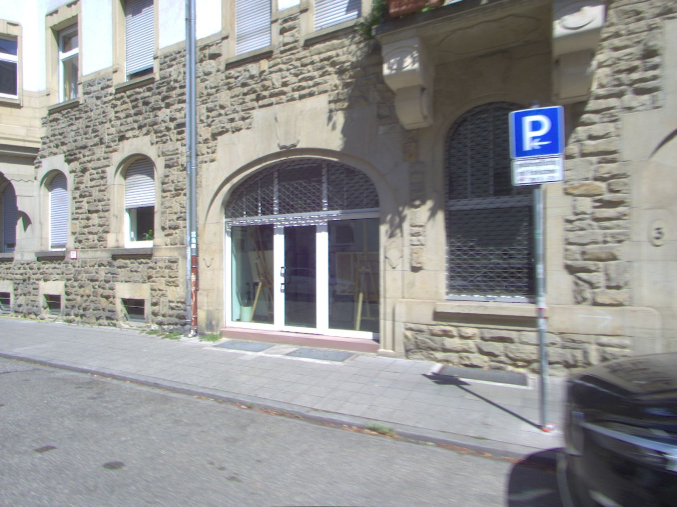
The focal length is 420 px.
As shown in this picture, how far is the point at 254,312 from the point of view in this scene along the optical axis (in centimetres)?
849

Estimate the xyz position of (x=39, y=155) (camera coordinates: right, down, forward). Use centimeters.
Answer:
(-819, -260, 1105)

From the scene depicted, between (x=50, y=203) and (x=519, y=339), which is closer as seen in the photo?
(x=519, y=339)

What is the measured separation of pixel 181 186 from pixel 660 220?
8.03 metres

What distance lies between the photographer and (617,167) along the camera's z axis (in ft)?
17.5

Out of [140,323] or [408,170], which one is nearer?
[408,170]

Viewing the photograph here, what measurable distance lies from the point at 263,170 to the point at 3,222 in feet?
31.3

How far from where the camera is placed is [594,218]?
545 cm

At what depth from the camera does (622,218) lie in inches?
209

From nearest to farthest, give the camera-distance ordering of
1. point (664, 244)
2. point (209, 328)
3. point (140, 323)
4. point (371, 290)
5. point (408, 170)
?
point (664, 244) → point (408, 170) → point (371, 290) → point (209, 328) → point (140, 323)

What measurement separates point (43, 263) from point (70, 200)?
1956mm

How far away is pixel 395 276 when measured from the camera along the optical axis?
259 inches

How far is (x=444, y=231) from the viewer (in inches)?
249

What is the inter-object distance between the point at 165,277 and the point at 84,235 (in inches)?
120

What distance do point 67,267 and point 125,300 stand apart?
88.8 inches

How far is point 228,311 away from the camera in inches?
334

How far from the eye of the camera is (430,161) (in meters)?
6.37

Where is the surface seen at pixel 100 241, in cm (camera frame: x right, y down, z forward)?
(-578, -29, 983)

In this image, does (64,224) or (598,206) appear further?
(64,224)

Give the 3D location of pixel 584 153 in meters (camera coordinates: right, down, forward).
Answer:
(3.13, -1.24, 5.51)

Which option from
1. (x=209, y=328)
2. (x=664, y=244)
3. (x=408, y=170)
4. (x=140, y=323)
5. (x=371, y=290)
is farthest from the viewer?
(x=140, y=323)

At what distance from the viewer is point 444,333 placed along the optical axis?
6140mm

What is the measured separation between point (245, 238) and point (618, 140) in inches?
276
